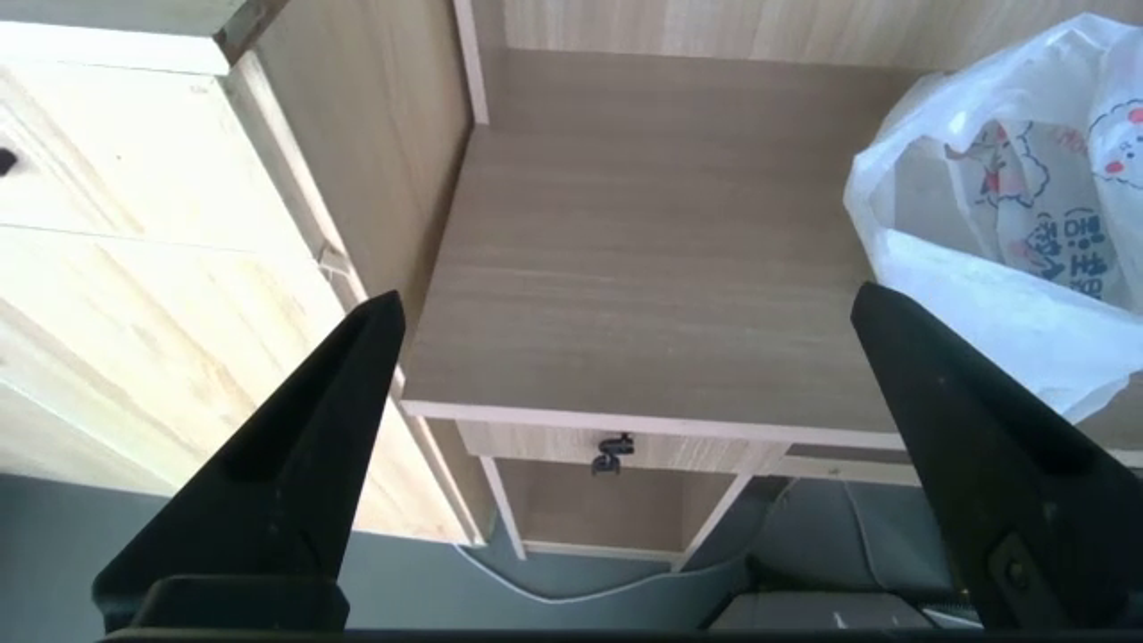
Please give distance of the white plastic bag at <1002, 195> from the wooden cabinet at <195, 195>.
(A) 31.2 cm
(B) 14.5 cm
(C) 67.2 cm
C
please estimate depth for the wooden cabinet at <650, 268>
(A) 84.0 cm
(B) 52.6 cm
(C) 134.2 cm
B
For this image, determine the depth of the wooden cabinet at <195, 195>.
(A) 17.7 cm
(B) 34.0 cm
B
